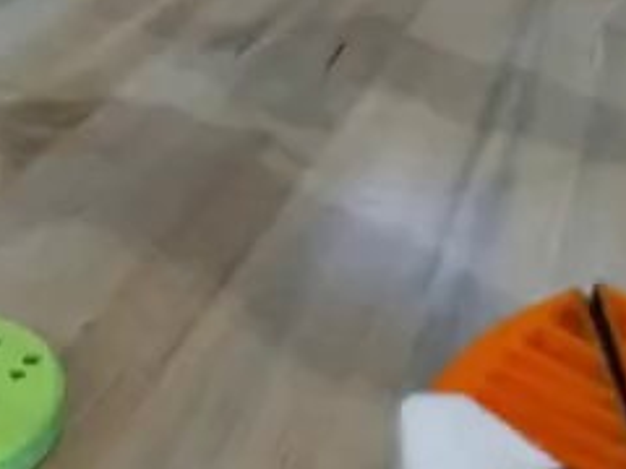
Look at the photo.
**Question:** which of the point at 207,66 and the point at 48,376 does the camera see from farther away
**Answer:** point at 207,66

**Question:** does the point at 345,337 sit closer to the lens than the point at 89,45 does
Write 1 for yes and 0 for no.
**Answer:** 1

**Question:** how far between the point at 207,66 and the point at 165,256
Use millimeters. No need to be exact. Number only.
**Answer:** 215

**Question:** If you measured straight from the point at 48,376 to the point at 37,58 with a ruler, what would you get? Use millimeters. No need to be exact. Number only.
**Answer:** 319

